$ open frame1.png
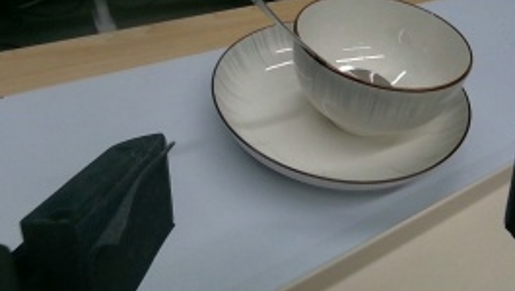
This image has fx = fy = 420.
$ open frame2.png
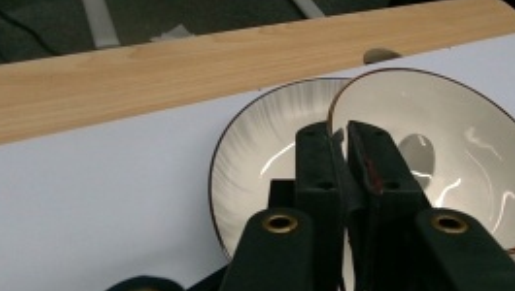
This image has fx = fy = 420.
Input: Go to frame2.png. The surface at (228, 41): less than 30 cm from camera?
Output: no
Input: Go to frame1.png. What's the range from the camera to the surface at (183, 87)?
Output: The surface at (183, 87) sits about 33.7 cm away.
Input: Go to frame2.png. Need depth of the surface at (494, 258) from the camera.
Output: The depth is 5.8 cm.
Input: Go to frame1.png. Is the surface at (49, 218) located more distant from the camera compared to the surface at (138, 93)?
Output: no
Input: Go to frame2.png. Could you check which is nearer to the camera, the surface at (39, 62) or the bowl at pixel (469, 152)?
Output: The bowl at pixel (469, 152), by the look of it.
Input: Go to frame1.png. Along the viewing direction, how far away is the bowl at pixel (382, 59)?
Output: 30.8 cm.
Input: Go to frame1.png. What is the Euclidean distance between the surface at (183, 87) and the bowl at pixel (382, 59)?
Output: 15.4 cm
